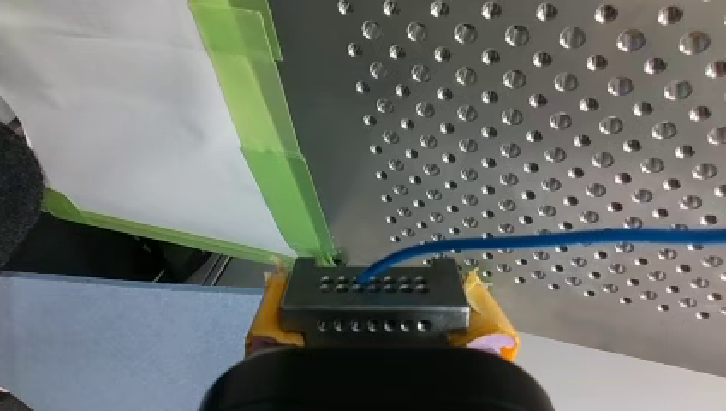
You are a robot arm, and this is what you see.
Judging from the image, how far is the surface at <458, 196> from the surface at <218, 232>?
0.226 m
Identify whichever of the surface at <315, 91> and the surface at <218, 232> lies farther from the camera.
the surface at <218, 232>
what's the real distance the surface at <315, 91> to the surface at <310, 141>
0.038 m
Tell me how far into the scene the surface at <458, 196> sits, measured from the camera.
0.285 m
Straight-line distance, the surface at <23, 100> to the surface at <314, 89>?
0.270 m
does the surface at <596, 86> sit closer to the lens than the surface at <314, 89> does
yes
